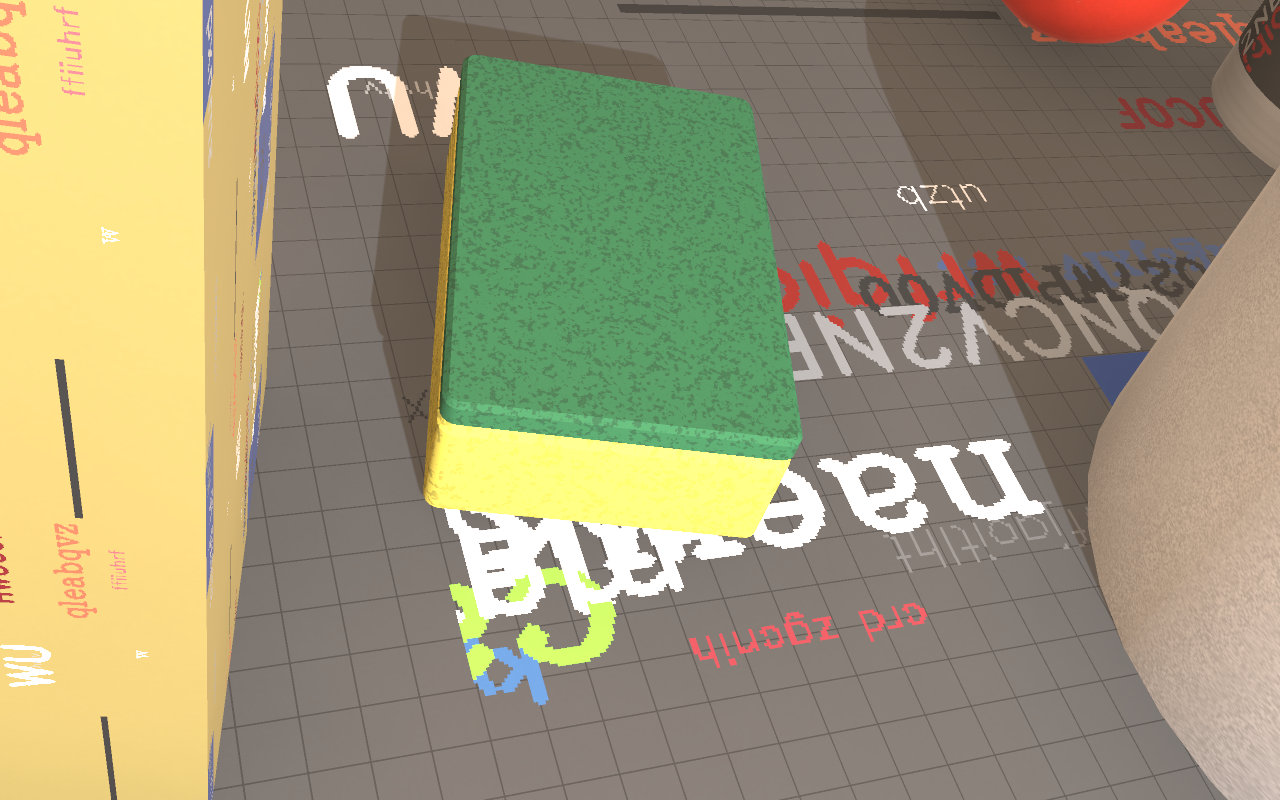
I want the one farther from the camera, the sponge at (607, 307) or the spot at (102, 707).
The sponge at (607, 307).
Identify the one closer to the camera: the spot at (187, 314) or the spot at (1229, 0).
The spot at (187, 314).
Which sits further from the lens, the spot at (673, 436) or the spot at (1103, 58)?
The spot at (1103, 58).
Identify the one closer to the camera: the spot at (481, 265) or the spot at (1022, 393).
The spot at (481, 265).
